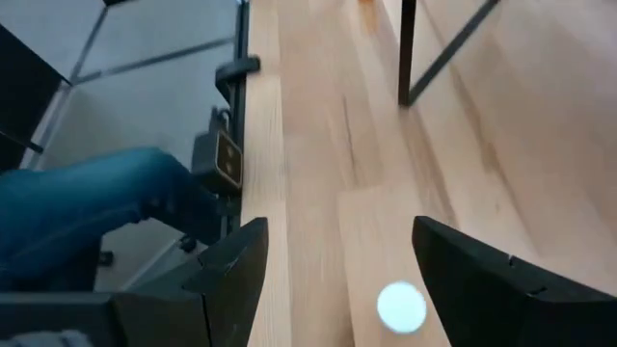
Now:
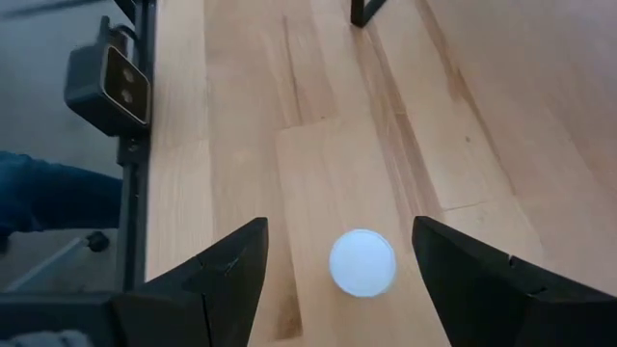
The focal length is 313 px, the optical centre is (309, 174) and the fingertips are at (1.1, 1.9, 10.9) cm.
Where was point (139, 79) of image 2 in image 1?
[236, 154]
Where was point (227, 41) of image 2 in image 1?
[299, 119]
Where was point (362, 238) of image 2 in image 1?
[402, 288]
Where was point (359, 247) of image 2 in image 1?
[400, 295]
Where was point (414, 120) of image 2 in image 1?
[450, 189]
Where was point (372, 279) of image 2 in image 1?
[409, 318]
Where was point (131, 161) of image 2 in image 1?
[228, 214]
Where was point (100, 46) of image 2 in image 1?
[213, 131]
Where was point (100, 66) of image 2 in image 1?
[215, 148]
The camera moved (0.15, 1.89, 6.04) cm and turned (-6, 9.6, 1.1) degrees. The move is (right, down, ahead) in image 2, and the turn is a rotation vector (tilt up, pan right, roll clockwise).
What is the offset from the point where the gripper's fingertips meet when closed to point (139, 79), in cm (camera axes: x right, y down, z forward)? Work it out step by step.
Match in image 1: (236, 154)
Lens distortion: small
With the camera's turn undone = (236, 154) rotated by (6, -9.6, -1.1) degrees = (176, 121)
Disparity in y = 121 - 79 = 42 px
Pixels from centre = 121 - 174 = -53 px
Depth = (focal length * move down - pixels from centre * move ahead) / disparity = (313 * 1.89 - (-53) * 6.04) / 42 = (591.57 - (-320.12)) / 42 = 911.69 / 42 = 21.7 cm
Right of the camera ≈ -12.0 cm
Down from the camera ≈ -6.7 cm
Offset = (right, down, depth) - fingertips = (-12.0, -6.7, 21.7) - (1.1, 1.9, 10.9) = (-13.1, -8.6, 10.8) cm
Between the fingers? no
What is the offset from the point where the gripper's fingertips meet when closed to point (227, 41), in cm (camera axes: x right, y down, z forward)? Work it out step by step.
Match in image 1: (299, 119)
Lens distortion: small
With the camera's turn undone = (299, 119) rotated by (6, -9.6, -1.1) degrees = (243, 84)
Disparity in y = 84 - 41 = 43 px
Pixels from centre = 84 - 174 = -90 px
Depth = (focal length * move down - pixels from centre * move ahead) / disparity = (313 * 1.89 - (-90) * 6.04) / 43 = (591.57 - (-543.6)) / 43 = 1135.17 / 43 = 26.4 cm
Right of the camera ≈ -7.1 cm
Down from the camera ≈ -11.4 cm
Offset = (right, down, depth) - fingertips = (-7.1, -11.4, 26.4) - (1.1, 1.9, 10.9) = (-8.2, -13.3, 15.5) cm
Between the fingers? no
